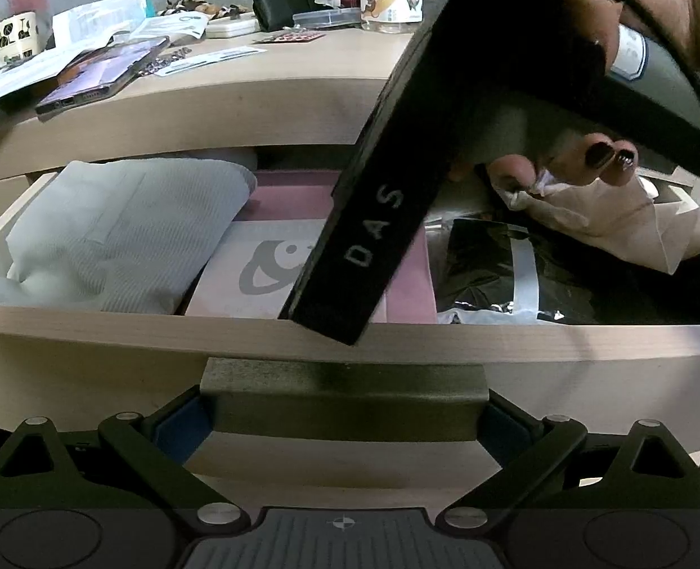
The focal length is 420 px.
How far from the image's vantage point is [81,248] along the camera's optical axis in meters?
0.20

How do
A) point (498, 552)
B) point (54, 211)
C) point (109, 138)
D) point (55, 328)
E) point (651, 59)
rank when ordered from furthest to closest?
point (109, 138) → point (54, 211) → point (55, 328) → point (651, 59) → point (498, 552)

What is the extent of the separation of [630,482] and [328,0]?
1.733 feet

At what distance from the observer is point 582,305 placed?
0.735 ft

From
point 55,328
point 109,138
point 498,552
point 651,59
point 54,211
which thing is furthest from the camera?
point 109,138

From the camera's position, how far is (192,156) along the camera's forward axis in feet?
0.86

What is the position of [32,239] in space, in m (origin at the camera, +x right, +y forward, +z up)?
(-0.188, 0.196, 0.028)

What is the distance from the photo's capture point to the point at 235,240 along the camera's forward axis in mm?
230

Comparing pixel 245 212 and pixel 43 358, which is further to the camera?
pixel 245 212

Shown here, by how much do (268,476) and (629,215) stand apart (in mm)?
252

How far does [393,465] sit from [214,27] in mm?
472

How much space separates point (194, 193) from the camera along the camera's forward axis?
9.22 inches

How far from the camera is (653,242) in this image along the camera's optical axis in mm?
212

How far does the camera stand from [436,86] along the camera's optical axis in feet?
0.27

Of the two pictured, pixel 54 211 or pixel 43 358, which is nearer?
pixel 43 358

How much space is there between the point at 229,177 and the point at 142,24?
0.35 metres

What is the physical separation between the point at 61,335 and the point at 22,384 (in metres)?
0.05

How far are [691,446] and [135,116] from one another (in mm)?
382

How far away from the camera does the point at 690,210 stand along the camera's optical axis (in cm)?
21.5

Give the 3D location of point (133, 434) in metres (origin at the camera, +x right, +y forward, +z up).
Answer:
(-0.050, 0.084, -0.035)

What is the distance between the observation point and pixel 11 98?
0.27 metres

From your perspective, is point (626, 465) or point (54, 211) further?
point (54, 211)

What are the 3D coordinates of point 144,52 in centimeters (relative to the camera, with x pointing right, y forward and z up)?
(-17.4, 28.9, 20.1)
